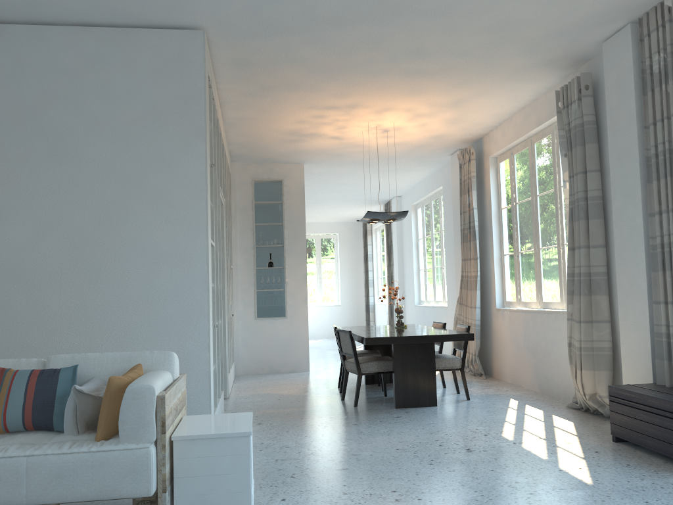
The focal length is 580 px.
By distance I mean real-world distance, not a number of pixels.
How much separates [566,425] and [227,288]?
4.17 m

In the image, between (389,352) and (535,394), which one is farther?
(389,352)

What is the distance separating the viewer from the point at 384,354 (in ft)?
24.6

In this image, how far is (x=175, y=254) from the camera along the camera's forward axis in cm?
434

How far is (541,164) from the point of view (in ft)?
21.4

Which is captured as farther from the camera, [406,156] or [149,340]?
[406,156]

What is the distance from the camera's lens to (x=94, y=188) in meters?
4.29

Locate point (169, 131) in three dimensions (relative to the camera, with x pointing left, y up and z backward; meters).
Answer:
(1.26, 0.97, -4.39)

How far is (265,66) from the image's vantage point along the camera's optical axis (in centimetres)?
528

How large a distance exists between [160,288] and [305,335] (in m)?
4.84

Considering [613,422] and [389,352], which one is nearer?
[613,422]

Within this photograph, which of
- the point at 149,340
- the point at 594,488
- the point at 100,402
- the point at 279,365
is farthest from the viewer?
the point at 279,365

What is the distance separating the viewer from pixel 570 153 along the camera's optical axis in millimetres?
5405

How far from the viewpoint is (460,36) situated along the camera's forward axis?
478cm

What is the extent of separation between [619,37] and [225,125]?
430 centimetres

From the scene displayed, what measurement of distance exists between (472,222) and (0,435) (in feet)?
20.3

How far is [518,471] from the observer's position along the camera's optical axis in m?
3.66

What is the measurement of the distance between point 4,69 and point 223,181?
2.88m

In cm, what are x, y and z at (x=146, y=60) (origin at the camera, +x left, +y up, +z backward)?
(143, 150, -440)

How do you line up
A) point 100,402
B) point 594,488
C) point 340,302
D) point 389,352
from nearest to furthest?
point 100,402 → point 594,488 → point 389,352 → point 340,302

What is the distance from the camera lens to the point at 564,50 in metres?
5.13

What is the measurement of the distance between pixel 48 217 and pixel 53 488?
90.6 inches

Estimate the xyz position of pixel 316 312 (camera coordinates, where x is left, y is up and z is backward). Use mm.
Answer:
(557, -1467, -16205)
